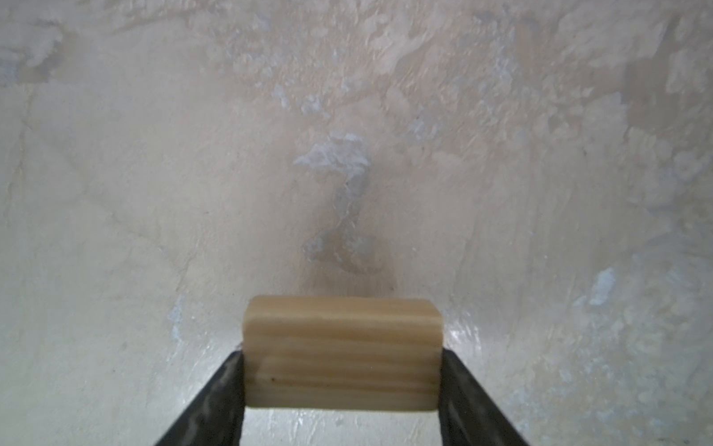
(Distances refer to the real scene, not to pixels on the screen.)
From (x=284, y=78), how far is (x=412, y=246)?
8.8 cm

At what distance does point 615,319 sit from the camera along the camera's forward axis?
0.453ft

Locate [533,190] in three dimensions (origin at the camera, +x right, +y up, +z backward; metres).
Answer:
(0.075, 0.013, -0.132)

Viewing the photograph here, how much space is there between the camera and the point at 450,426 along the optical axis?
0.09 m

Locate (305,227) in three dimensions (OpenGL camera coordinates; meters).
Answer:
(-0.023, -0.001, -0.132)

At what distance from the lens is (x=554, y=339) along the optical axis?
0.455 ft

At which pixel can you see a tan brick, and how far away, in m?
(342, 335), 0.091 m

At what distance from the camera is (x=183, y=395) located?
139mm

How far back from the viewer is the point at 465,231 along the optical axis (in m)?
0.13

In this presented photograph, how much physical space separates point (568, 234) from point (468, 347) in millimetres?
62

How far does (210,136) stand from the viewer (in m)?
0.13

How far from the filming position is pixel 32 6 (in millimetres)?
121

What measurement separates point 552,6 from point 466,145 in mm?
65

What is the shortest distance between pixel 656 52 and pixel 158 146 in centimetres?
21.6

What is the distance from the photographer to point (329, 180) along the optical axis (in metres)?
0.13
